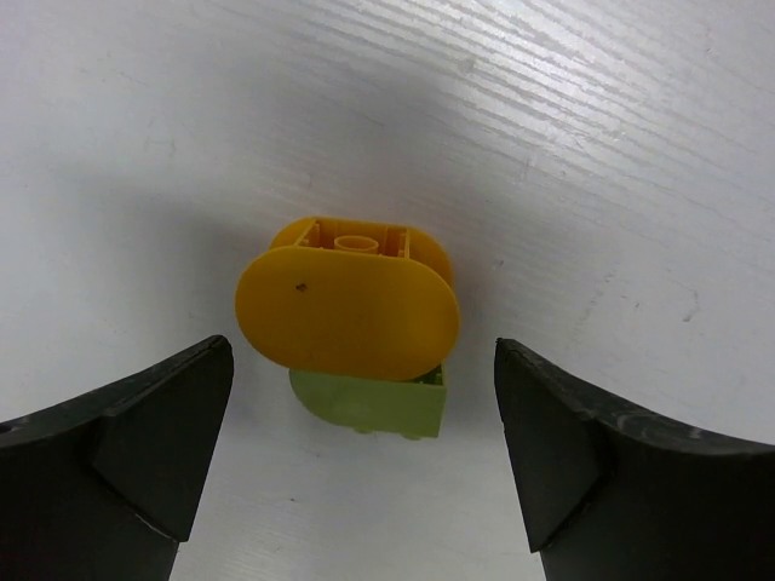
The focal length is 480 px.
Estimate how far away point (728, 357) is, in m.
0.164
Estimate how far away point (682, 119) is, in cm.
13.5
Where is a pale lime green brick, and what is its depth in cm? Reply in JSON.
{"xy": [369, 402], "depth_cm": 14.5}
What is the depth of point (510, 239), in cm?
15.3
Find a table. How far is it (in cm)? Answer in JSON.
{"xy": [630, 145], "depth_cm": 13.9}
